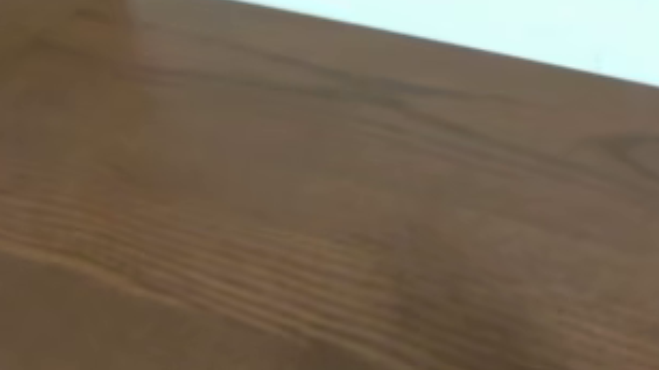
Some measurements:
Question: How far away does the point at column 647, row 293 sit from the point where this was shot in mm? Leave out the unit.
Answer: 425

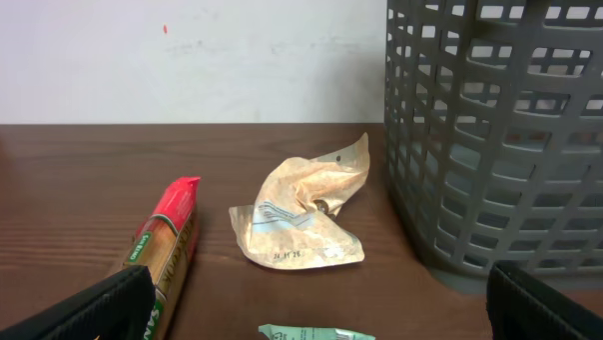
Question: How far away does the point at column 522, row 17 sit from the point where this was shot in mm? Leave out the unit.
Answer: 157

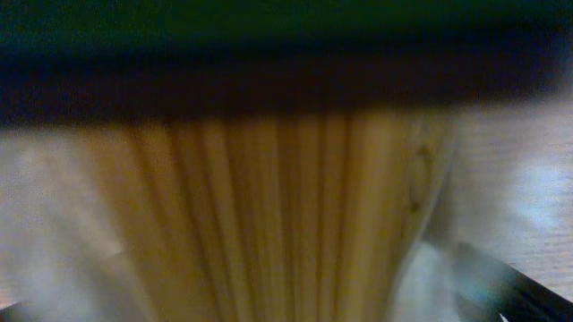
Question: How far away does the point at column 552, row 148 sit from the point where this was shot in mm? Leave out the unit.
Answer: 88

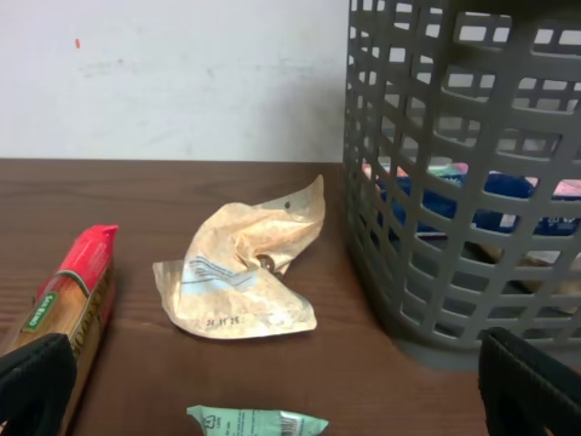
Question: How far away does the point at column 124, row 362 sit from the point where this was shot in mm? Leave out the unit.
Answer: 284

